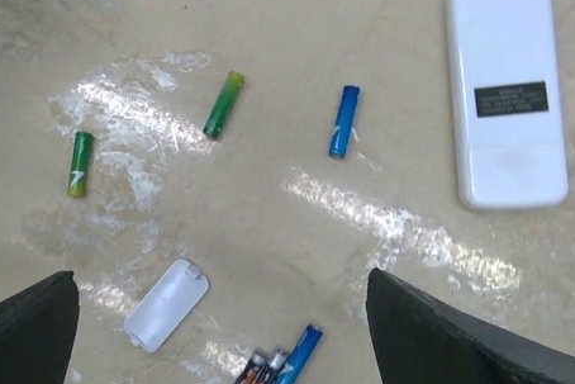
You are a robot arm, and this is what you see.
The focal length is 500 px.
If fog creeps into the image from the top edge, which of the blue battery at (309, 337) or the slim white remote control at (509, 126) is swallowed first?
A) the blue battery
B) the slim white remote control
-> B
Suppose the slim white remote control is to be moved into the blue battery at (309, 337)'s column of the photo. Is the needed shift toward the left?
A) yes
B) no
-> A
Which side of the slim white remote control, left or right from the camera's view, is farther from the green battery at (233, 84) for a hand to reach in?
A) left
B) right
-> B
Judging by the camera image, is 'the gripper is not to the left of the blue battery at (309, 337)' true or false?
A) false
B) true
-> A
